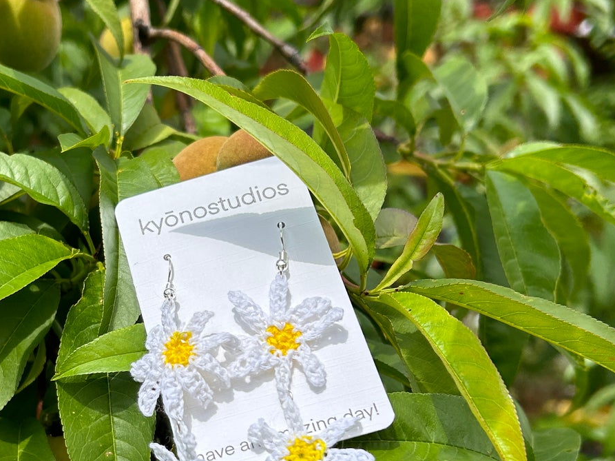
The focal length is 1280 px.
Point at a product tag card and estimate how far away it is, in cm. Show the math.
Location: (246, 260)
Edge pixels: (187, 181), (320, 428)
Size in the image = √((320 - 187)² + (428 - 181)²) = 281 px
Actual size ≈ 8.6 cm
Distance = focal length · actual size / size in the image = 1280 · 8.6 / 281 = 39.2 cm
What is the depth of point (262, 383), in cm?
38.1
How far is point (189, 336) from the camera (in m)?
0.379
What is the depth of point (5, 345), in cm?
41.8
